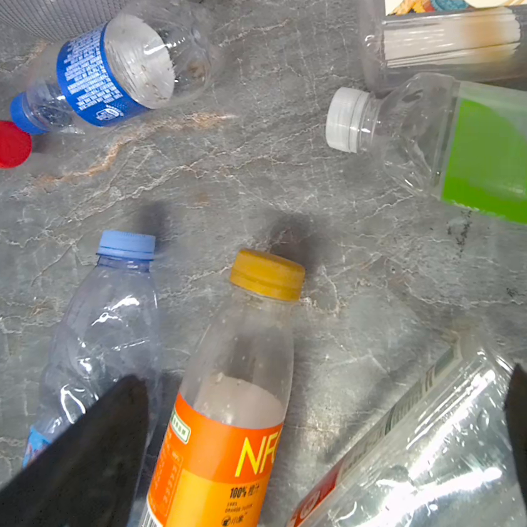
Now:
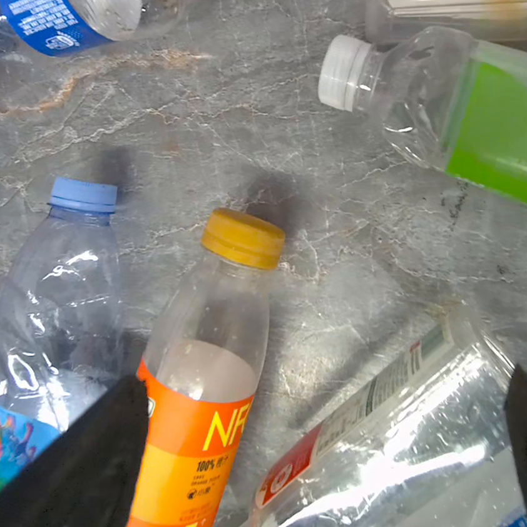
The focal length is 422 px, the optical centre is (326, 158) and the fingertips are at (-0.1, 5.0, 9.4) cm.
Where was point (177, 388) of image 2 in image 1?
[210, 414]
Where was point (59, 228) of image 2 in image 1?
[106, 276]
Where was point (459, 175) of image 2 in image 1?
[455, 201]
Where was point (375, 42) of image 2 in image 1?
[373, 91]
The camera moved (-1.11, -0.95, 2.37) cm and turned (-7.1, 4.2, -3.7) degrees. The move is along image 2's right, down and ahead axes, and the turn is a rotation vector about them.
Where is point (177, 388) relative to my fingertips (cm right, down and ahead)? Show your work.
Match in image 1: (210, 414)
Lens distortion: small
Corrected for the turn = (210, 414) rotated by (7.1, -4.2, 3.7) degrees = (170, 344)
Shift in y = 344 - 388 = -44 px
Pixels from centre = 344 - 158 = 186 px
Depth = (focal length * move down - pixels from centre * move ahead) / shift = (422 * (-0.95) - 186 * 2.37) / (-44) = (-400.9 - 440.82) / (-44) = -841.72 / (-44) = 19.1 cm
Right of the camera: about -6.7 cm
Down from the camera: about 9.7 cm
From the fingertips = (right, down, depth) - fingertips = (-6.7, 9.7, 19.1) - (-0.1, 5.0, 9.4) = (-6.6, 4.7, 9.7) cm
Is that point where the fingertips would close? no
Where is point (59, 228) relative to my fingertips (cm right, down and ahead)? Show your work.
Match in image 1: (106, 276)
Lens distortion: small, but non-square pixels can throw off triangulation
Depth: about 22.4 cm
Right of the camera: about -14.2 cm
Down from the camera: about 3.5 cm
From the fingertips = (right, down, depth) - fingertips = (-14.2, 3.5, 22.4) - (-0.1, 5.0, 9.4) = (-14.1, -1.5, 13.0) cm
Is that point where the fingertips would close? no
